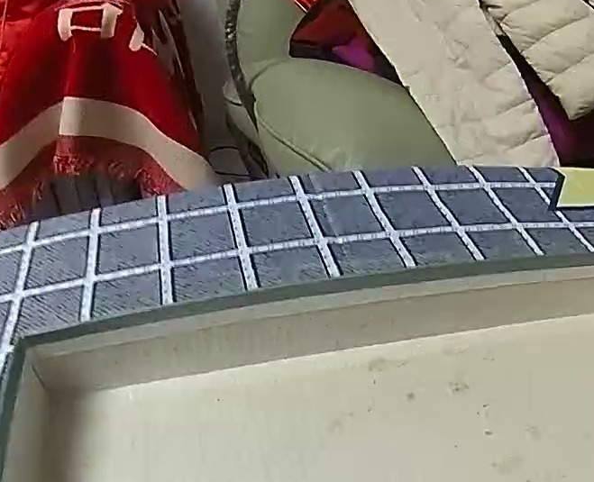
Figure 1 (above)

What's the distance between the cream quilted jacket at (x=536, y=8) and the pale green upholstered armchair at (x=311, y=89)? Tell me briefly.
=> Roughly 28.7 centimetres in a straight line.
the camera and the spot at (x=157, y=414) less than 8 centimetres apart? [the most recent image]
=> No
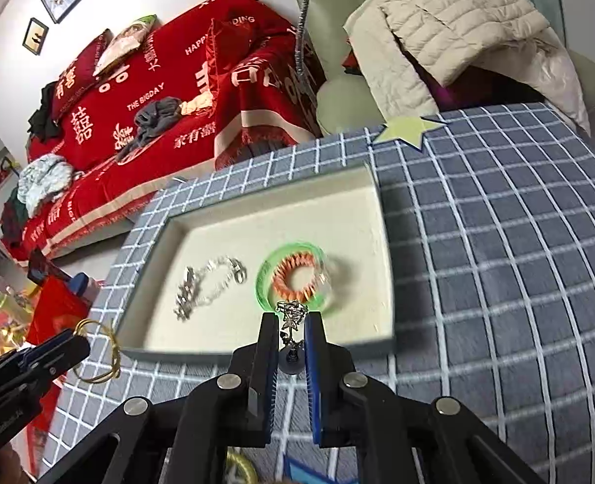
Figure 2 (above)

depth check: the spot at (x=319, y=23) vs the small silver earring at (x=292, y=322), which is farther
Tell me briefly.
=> The spot at (x=319, y=23), it's more distant.
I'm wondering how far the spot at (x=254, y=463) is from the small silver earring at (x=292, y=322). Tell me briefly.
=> roughly 14.4 centimetres
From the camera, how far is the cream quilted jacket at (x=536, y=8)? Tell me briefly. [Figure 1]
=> It's 54.3 centimetres away.
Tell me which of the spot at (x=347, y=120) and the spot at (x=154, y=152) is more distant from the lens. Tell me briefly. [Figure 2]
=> The spot at (x=154, y=152) is more distant.
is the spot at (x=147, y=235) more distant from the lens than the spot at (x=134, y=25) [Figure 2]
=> No
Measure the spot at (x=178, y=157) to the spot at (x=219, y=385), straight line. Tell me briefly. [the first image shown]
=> approx 61.9 centimetres
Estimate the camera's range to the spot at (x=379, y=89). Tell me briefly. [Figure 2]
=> The depth is 60.7 centimetres.
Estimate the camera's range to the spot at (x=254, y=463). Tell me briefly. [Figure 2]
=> Roughly 18.5 centimetres from the viewpoint.
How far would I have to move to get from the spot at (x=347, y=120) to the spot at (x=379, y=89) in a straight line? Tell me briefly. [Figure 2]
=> Straight line: 10.9 centimetres.
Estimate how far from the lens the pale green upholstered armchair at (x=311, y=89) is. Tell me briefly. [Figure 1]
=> I'd say 67.2 centimetres.
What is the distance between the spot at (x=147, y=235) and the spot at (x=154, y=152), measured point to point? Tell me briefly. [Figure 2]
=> Straight line: 84.2 centimetres.
